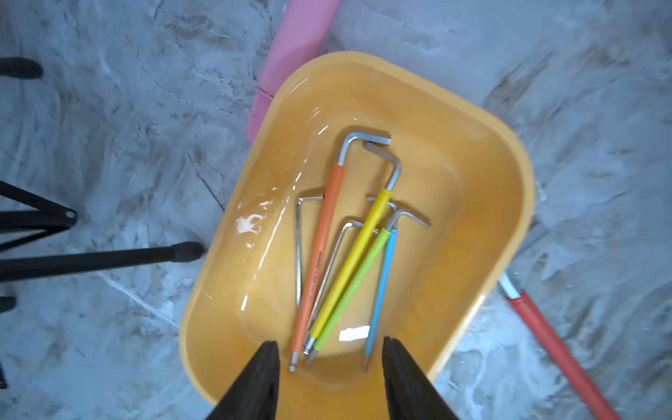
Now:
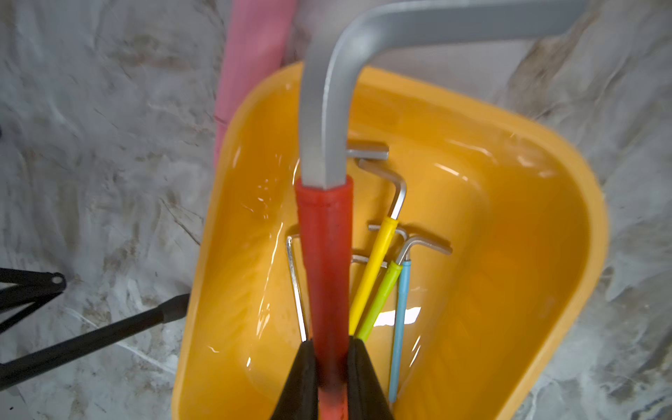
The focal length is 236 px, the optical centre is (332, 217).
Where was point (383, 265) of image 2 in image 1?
[375, 230]
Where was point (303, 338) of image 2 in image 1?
[298, 292]
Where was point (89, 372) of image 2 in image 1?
[76, 313]
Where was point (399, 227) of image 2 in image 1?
[391, 200]
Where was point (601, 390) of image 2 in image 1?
[534, 355]
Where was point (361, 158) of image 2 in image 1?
[368, 141]
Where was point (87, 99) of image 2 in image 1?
[136, 58]
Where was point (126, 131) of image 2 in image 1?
[168, 90]
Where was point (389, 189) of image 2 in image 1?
[387, 168]
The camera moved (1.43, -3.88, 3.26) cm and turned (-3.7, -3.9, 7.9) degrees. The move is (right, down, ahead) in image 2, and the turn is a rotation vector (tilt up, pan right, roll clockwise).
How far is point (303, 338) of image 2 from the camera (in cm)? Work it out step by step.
In image 1: (298, 292)
Lens distortion: small, but non-square pixels can throw off triangulation
Depth by eye ≈ 19.2 cm
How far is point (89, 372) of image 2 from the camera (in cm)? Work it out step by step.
In image 1: (76, 313)
Lens distortion: small, but non-square pixels can throw off triangulation
Depth by eye ≈ 26.3 cm
